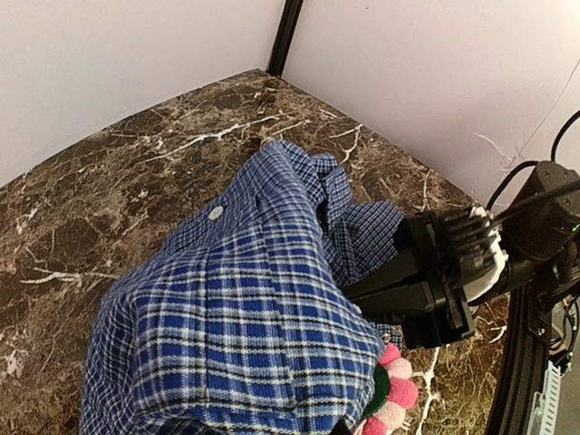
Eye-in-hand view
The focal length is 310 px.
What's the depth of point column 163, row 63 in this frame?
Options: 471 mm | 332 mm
471 mm
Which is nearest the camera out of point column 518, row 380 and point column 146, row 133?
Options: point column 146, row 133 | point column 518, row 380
point column 518, row 380
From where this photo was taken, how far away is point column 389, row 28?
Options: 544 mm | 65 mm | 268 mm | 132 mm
544 mm
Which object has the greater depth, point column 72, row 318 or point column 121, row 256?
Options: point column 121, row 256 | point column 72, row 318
point column 121, row 256
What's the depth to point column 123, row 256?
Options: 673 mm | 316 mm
316 mm
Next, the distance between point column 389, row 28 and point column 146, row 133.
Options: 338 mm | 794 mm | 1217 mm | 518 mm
518 mm
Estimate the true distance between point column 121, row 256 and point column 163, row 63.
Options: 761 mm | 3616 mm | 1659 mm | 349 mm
349 mm
